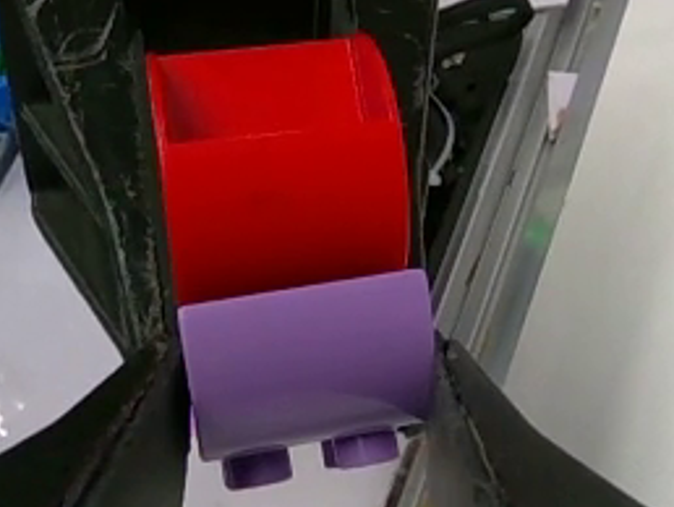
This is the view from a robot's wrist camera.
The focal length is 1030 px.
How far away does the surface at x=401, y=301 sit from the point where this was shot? roughly 14 centimetres
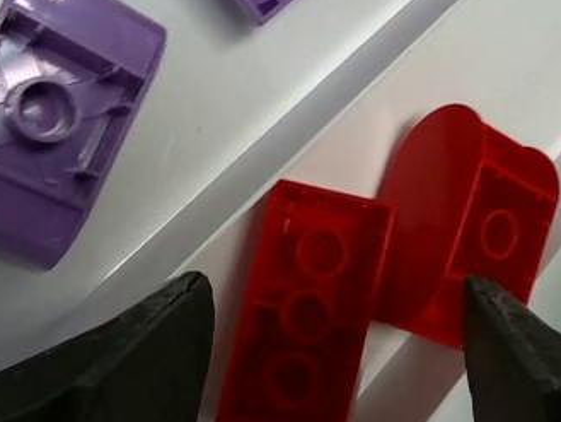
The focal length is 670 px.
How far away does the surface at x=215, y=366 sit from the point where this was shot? roughly 18 centimetres
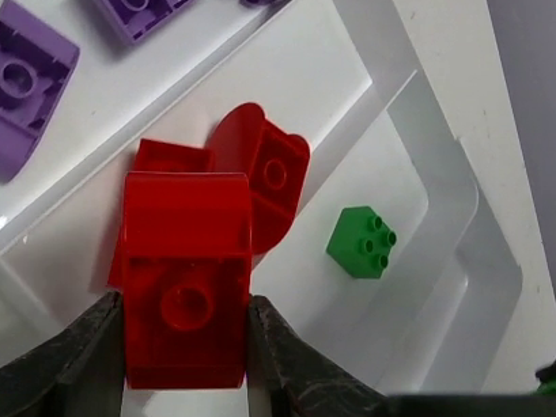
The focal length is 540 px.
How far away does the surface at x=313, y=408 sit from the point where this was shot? roughly 7 centimetres
